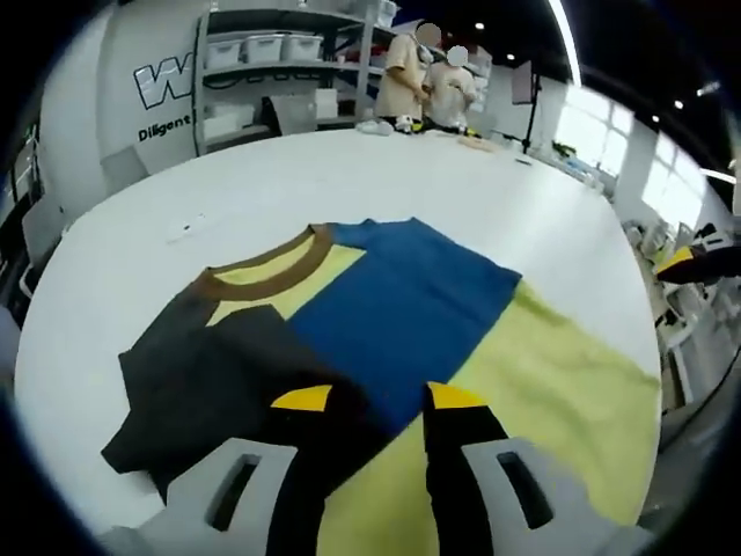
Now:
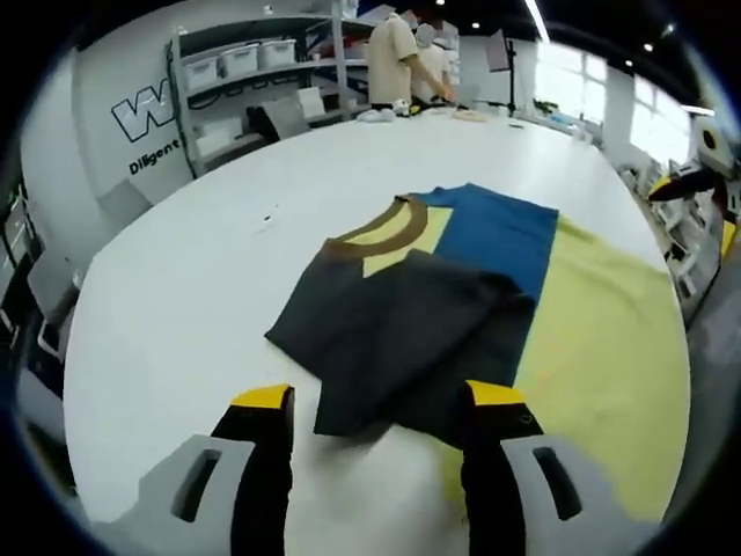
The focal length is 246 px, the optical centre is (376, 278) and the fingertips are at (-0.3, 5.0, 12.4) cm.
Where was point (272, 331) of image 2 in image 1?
[125, 355]
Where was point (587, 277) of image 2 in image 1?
[522, 390]
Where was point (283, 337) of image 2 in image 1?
[129, 365]
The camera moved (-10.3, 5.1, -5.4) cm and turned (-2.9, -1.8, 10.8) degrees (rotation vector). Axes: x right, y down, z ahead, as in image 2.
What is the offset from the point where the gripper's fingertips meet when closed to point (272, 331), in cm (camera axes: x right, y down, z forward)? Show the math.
Match in image 1: (125, 355)
Lens distortion: too large to triangulate
Depth ~ 17.3 cm
Right of the camera ~ -7.9 cm
Down from the camera ~ 4.1 cm
Offset = (right, down, depth) - fingertips = (-7.9, 4.1, 17.3) - (-0.3, 5.0, 12.4) = (-7.6, -0.9, 4.9) cm
Would closing now pinch that exact spot? no
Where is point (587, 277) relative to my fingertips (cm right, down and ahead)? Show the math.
Match in image 1: (522, 390)
Lens distortion: too large to triangulate
Depth ~ 19.1 cm
Right of the camera ~ 22.7 cm
Down from the camera ~ -0.1 cm
Offset = (right, down, depth) - fingertips = (22.7, -0.1, 19.1) - (-0.3, 5.0, 12.4) = (23.0, -5.1, 6.7) cm
Would closing now pinch that exact spot? no
